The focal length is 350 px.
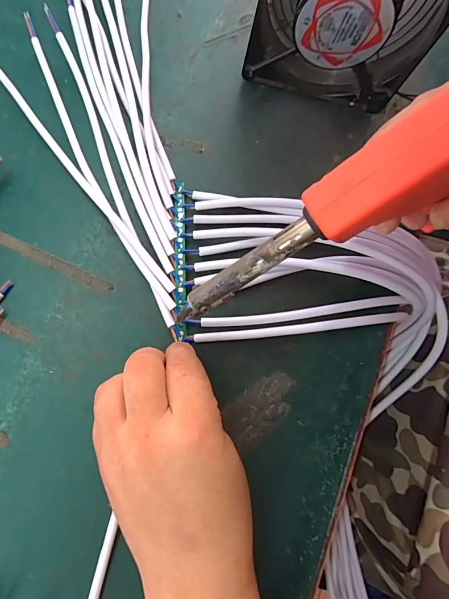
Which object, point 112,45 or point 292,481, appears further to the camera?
point 112,45

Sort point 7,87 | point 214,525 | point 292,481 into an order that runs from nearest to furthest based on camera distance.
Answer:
point 214,525 → point 292,481 → point 7,87

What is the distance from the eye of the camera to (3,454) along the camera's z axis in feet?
0.697

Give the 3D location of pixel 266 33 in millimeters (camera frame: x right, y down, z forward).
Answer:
(29, -217, 290)

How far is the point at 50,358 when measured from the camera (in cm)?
23.1

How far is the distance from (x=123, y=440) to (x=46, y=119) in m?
0.266

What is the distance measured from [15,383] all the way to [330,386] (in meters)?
0.222

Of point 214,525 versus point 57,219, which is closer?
point 214,525

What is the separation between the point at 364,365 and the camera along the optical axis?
0.269m

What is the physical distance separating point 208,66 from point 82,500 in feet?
1.174

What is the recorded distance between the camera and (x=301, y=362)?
263mm

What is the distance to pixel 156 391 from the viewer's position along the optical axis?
184 mm

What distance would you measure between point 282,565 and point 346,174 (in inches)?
9.13

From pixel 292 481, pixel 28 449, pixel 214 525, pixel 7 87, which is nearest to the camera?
pixel 214 525

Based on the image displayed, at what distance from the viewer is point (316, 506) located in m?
0.243

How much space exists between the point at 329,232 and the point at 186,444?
0.119 metres

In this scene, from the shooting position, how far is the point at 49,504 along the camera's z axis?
0.212m

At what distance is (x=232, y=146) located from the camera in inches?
11.59

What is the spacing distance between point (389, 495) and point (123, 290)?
0.890 feet

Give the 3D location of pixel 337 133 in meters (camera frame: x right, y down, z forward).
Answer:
(0.088, -0.139, 0.310)

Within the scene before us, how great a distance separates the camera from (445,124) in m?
0.143

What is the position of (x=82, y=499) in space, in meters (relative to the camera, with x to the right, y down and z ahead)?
(-0.096, 0.131, 0.218)

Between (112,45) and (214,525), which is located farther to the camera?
(112,45)
